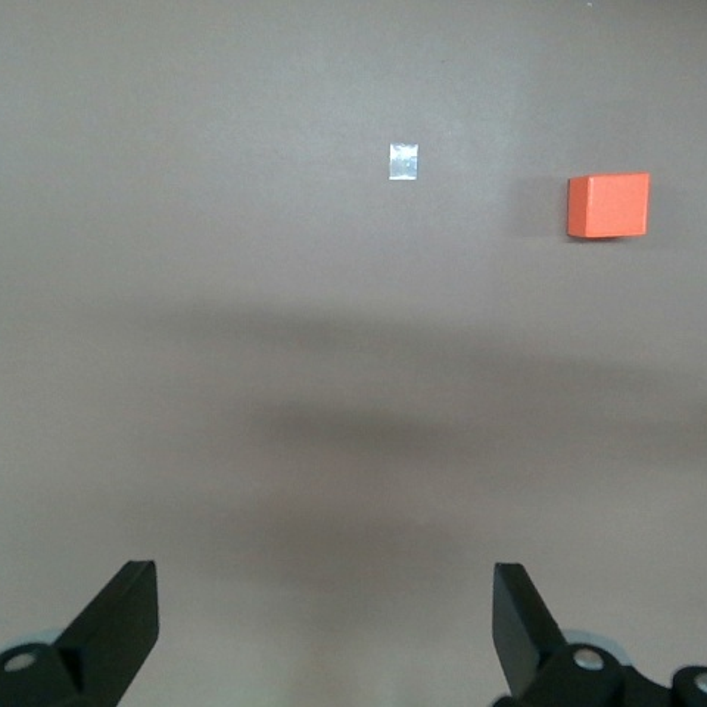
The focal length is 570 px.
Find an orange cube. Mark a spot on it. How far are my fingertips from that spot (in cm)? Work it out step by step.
Where the fingertips would meet: pixel (326, 575), depth ≈ 16.4 cm
Orange cube: pixel (609, 205), depth ≈ 46.2 cm
Forward = object depth − fingertip depth = 46.2 − 16.4 = 29.8 cm
Right of the fingertips ≈ 21.1 cm
Down from the fingertips ≈ -18.8 cm
Total distance = √(forward² + right² + down²) = √(29.8² + 21.1² + (-18.8)²) = 41.1 cm
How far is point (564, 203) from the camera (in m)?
0.504
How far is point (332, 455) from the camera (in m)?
0.568
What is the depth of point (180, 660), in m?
0.637
